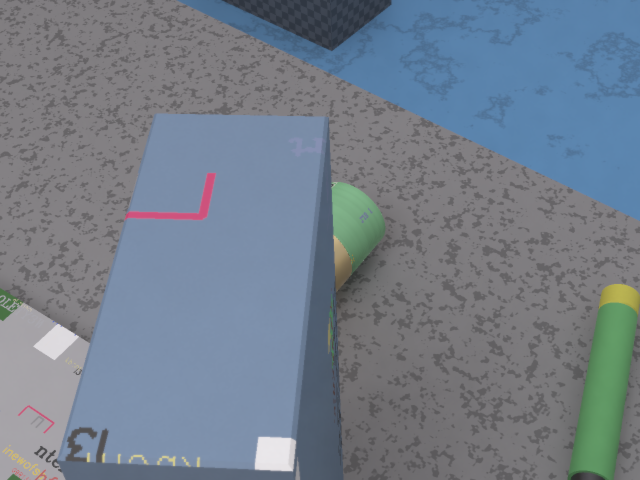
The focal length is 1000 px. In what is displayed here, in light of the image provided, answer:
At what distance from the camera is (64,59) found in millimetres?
529

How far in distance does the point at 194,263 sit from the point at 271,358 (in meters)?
0.027

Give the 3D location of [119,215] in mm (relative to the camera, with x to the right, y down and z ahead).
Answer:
(-90, -11, 449)

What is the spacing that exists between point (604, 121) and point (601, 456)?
127.6cm

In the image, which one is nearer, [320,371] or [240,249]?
[240,249]

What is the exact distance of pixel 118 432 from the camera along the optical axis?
165mm

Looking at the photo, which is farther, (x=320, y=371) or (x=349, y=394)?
(x=349, y=394)

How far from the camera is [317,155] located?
0.209m

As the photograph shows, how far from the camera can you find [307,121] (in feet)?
0.711

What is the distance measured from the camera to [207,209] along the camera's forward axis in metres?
0.200

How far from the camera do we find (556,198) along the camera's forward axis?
1.464ft

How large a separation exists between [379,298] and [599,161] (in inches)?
45.28

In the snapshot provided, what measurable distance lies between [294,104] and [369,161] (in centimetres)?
5.6

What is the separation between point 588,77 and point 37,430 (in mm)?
1406

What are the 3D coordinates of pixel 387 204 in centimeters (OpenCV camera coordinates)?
(3.0, -1.6, 44.8)

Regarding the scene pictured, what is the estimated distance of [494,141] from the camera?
1.523 meters

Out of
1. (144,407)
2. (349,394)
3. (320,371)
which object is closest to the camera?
(144,407)

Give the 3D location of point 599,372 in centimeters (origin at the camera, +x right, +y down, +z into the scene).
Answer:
(10.2, 4.8, 36.6)

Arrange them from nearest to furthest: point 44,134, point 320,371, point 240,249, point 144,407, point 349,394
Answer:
point 144,407 → point 240,249 → point 320,371 → point 349,394 → point 44,134

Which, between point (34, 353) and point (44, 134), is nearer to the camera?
point (34, 353)

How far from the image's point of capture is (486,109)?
61.96 inches

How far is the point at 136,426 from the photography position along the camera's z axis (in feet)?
0.545

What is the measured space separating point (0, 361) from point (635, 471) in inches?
9.34
